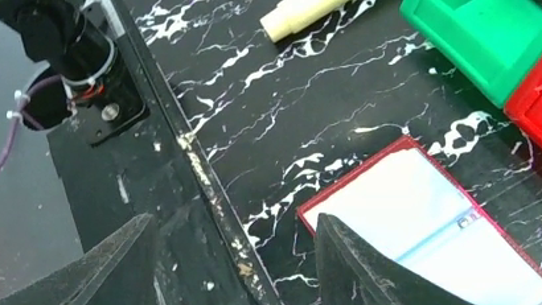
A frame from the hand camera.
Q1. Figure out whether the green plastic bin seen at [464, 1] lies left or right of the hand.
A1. right

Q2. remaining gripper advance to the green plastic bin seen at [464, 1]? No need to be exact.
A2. 29 centimetres

